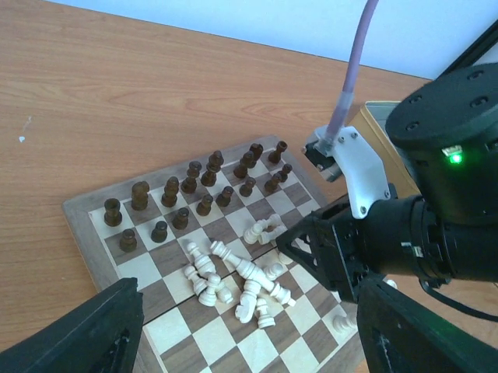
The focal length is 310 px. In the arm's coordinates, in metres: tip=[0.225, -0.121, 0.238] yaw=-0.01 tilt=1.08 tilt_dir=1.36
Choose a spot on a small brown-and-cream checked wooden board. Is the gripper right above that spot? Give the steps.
Small brown-and-cream checked wooden board: pixel (189, 337)
Where the gripper would land: (167, 360)
Offset right in the image ≈ 0.016 m
Offset up in the image ≈ 0.018 m
Image right, in the arm's axes = (cos(yaw), sin(yaw)) = (cos(-0.01), sin(-0.01)) = (1.000, -0.010)
Image up, in the arm's axes = (-sin(yaw), cos(yaw)) = (0.010, 1.000)
Move = offset right * image right + offset up * image up = 0.016 * (1.000, -0.010) + 0.018 * (0.010, 1.000) = (0.016, 0.018) m
Goal = tip + move = (0.225, -0.121) + (0.016, 0.018) = (0.241, -0.103) m
Distance to move = sqrt(0.016^2 + 0.018^2) = 0.024 m
Lined up (within 0.02 m)? 0.024 >= 0.02, so no
